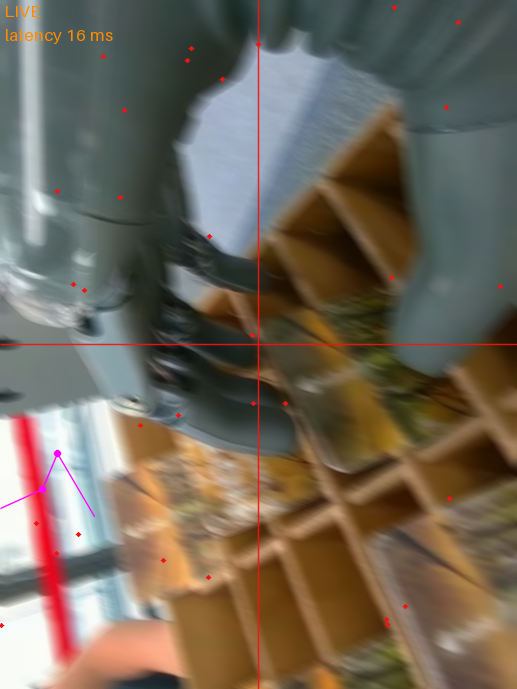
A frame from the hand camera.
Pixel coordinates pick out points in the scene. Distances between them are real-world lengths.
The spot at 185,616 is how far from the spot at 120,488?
2 in

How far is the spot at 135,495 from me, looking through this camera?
7 in

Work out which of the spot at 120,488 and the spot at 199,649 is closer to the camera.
the spot at 199,649

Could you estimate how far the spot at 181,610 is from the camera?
6 in

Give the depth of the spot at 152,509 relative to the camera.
6 in

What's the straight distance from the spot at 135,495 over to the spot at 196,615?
2 in

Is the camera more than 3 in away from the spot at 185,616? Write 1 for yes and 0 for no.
1

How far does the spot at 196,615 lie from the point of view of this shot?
6 in

